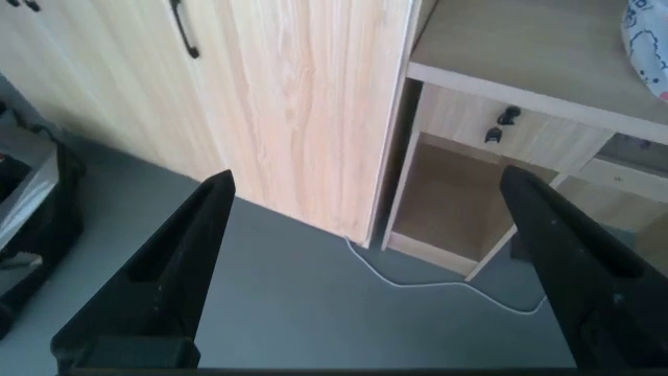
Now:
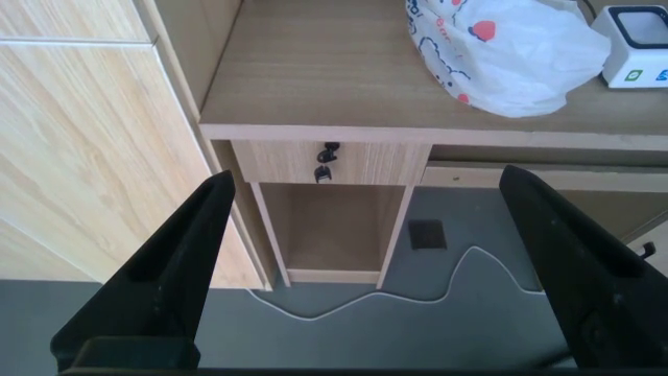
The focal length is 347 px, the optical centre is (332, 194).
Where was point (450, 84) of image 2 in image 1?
[656, 80]
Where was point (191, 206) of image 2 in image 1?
on the gripper
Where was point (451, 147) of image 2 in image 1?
[632, 143]
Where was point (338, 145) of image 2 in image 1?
[519, 113]
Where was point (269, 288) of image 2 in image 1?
[366, 245]
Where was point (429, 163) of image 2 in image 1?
[598, 155]
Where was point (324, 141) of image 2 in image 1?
[509, 104]
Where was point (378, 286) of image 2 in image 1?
[467, 279]
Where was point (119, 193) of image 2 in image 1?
[303, 111]
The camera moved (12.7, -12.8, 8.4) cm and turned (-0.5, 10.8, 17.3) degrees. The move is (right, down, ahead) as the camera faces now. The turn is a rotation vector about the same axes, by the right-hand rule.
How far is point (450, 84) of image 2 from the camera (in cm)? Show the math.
In image 1: (656, 80)
Lens distortion: small
Without the rotation = (656, 80) rotated by (0.5, -10.8, -17.3) degrees = (512, 20)
Disparity in y = 20 - 84 = -64 px
Pixels from centre = 20 - 194 = -174 px
Depth = (focal length * move down - pixels from centre * move ahead) / disparity = (347 * (-12.8) - (-174) * 8.4) / (-64) = (-4441.6 - (-1461.6)) / (-64) = -2980 / (-64) = 46.6 cm
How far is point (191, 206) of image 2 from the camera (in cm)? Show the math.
In image 1: it moves with the camera, so can't triangulate
Estimated depth ≈ 10.3 cm
